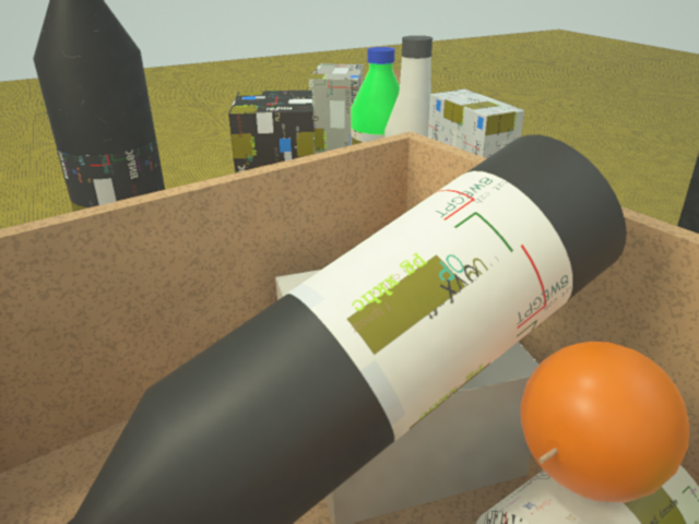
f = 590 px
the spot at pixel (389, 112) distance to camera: 64.1 centimeters.
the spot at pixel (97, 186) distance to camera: 52.7 centimeters.
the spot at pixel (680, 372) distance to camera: 35.8 centimeters.
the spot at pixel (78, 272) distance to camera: 37.8 centimeters.
